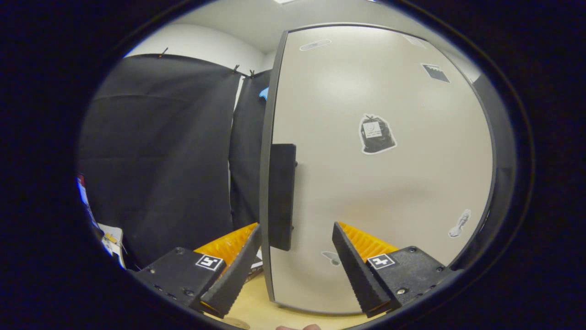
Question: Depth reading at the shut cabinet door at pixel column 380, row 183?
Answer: 5.7 in.

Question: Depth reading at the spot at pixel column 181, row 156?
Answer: 15.5 in.

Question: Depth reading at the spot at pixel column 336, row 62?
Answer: 6.2 in.

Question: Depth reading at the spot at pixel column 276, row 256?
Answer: 8.2 in.

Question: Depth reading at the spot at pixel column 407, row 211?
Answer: 5.0 in.

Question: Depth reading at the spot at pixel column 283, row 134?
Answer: 7.7 in.

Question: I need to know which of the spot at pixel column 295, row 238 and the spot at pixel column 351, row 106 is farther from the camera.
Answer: The spot at pixel column 295, row 238.

